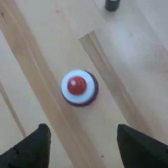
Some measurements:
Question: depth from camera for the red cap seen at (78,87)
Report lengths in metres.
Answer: Maybe 0.142 m.

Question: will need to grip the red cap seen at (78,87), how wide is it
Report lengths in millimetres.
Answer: 15 mm, roughly.

